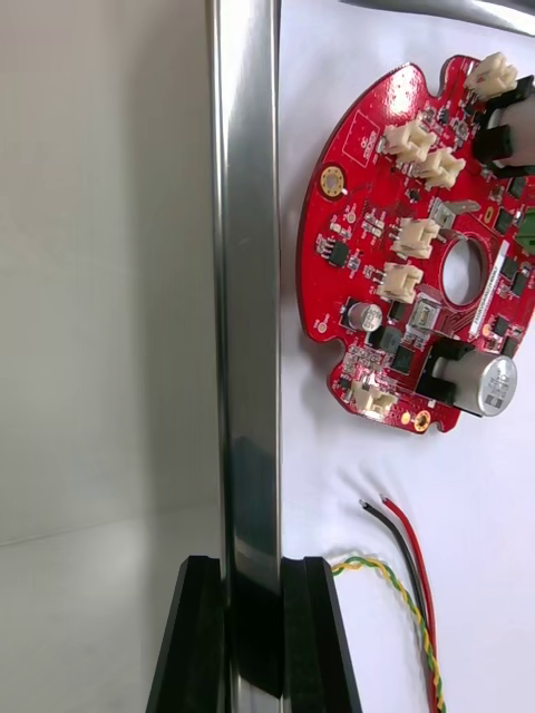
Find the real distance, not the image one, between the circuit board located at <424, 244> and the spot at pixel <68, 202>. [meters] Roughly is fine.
0.11 m.
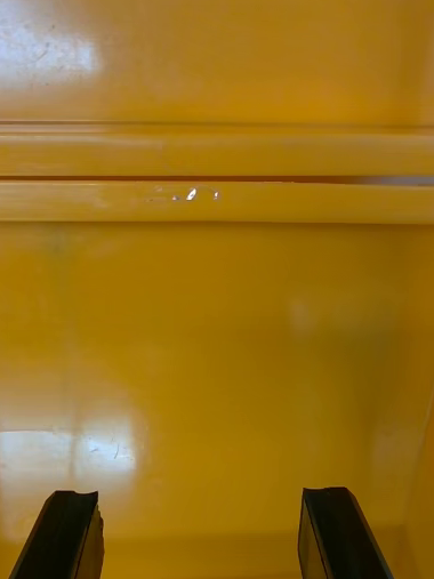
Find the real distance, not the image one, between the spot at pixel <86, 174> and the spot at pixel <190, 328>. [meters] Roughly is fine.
0.12 m.
